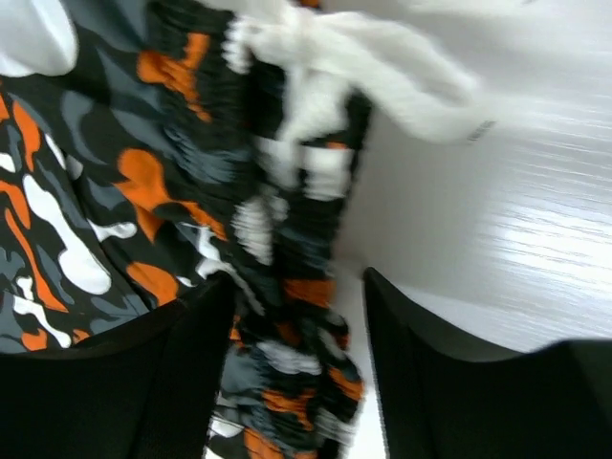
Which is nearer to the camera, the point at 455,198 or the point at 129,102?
the point at 129,102

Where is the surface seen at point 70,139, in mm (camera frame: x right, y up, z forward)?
(-77, 28, 117)

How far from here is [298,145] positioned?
0.094 metres

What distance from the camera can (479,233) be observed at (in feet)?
0.421

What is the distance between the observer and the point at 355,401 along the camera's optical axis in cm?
14.5

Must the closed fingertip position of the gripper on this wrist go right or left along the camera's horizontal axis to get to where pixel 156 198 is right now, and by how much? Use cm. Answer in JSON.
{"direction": "left", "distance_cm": 4.5}

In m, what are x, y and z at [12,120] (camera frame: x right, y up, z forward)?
(-0.128, 0.045, 0.157)

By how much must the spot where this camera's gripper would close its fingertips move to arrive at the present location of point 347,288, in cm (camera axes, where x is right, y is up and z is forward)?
(2.0, -0.7, 1.0)

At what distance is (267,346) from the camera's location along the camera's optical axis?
13.3 cm

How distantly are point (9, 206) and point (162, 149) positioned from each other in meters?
0.142

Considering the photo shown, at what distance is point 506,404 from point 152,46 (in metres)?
0.103

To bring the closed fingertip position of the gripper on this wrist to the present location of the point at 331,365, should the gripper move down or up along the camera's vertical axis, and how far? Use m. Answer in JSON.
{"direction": "down", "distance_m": 0.031}

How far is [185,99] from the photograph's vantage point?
9.3 cm

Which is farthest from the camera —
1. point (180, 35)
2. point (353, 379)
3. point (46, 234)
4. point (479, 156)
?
point (46, 234)

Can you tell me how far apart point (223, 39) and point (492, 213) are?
0.097m

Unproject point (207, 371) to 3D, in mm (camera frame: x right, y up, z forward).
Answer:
(-32, -43, 110)

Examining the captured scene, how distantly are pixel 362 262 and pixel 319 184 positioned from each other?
6.2cm

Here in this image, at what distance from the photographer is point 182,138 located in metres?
0.099

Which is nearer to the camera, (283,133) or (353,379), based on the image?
(283,133)

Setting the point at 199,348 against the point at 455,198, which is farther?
the point at 455,198

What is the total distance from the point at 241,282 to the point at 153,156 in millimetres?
47

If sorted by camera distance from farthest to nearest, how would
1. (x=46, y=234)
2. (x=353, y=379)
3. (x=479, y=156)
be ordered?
(x=46, y=234) → (x=353, y=379) → (x=479, y=156)

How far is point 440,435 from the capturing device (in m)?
0.065

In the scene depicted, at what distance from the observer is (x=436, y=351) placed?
6.8cm

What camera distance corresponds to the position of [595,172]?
0.352 ft

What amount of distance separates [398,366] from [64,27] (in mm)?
124

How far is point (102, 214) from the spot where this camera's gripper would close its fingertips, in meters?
0.085
